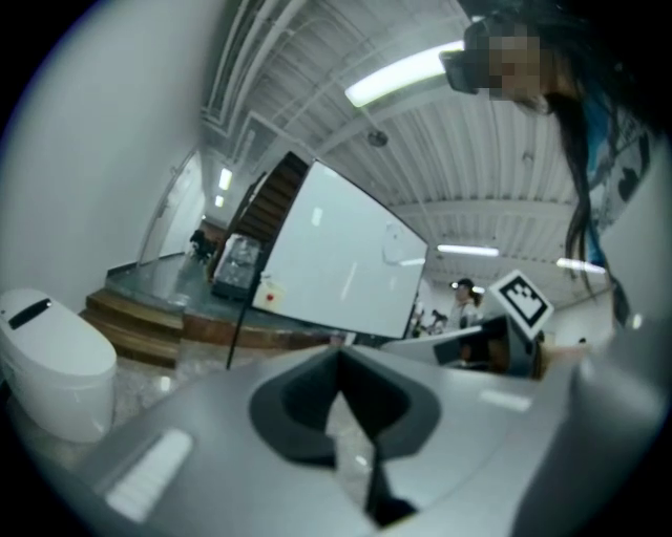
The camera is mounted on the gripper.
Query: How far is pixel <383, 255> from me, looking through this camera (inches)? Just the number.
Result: 43.4
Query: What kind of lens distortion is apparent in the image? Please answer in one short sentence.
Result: The image shows strong fisheye distortion with dark, curved corners.
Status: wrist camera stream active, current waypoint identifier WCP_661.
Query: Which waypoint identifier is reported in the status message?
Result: WCP_661
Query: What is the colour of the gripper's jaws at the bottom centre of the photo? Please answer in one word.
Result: Black
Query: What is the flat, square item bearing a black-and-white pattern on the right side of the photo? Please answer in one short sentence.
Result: It is a fiducial marker.
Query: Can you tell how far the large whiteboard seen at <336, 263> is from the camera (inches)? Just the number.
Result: 36.5
